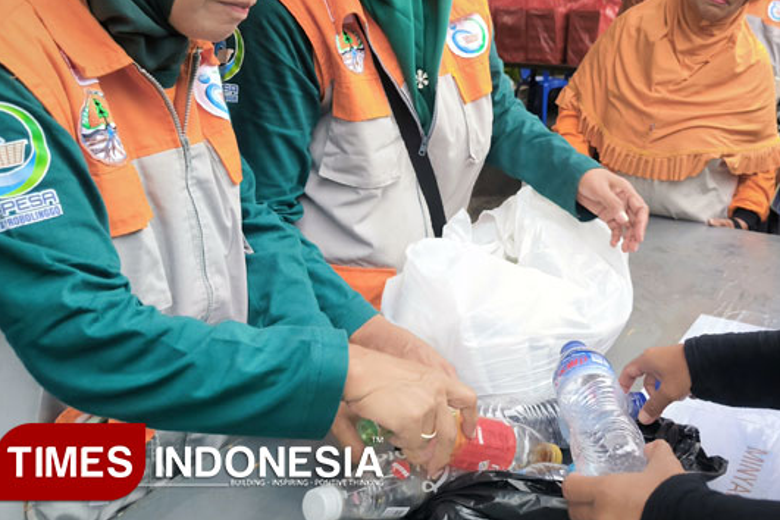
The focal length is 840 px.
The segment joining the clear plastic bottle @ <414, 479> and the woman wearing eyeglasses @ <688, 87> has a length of 1204 mm.
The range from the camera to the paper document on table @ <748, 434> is 942 mm.
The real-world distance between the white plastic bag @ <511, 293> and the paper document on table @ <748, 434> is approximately 306 mm.
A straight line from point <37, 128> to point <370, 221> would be 453 mm long.
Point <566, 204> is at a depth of 1211 mm.
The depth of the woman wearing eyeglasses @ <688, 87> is 1784 mm.
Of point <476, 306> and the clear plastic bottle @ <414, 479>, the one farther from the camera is point <476, 306>.
